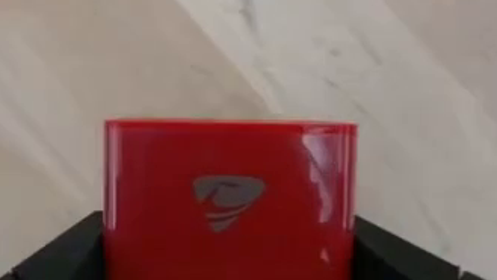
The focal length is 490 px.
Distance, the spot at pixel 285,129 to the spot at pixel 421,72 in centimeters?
8.7

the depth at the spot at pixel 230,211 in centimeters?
8.4

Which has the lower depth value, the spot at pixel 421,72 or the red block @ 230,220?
red block @ 230,220

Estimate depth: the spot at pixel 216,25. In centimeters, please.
15.9

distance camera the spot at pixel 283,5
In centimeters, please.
15.9

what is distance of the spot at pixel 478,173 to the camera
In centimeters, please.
15.8

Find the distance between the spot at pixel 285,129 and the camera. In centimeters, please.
8.6

